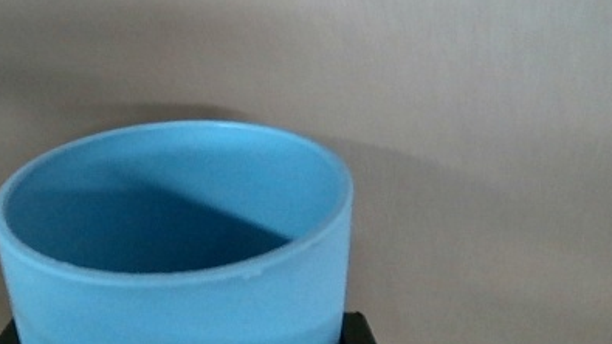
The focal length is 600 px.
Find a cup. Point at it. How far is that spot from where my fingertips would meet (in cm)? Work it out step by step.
Where the fingertips would meet: pixel (190, 338), depth: about 16.4 cm
Cup: pixel (172, 253), depth: about 18.0 cm
Ahead = object depth - fingertip depth = 18.0 - 16.4 = 1.6 cm
Right of the fingertips: about -0.6 cm
Down from the fingertips: about -2.0 cm
Total distance = sqrt(ahead^2 + right^2 + down^2) = sqrt(1.6^2 + (-0.6)^2 + (-2.0)^2) = 2.6 cm
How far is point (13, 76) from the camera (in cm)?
18.0
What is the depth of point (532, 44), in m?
0.172
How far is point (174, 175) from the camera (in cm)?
17.3
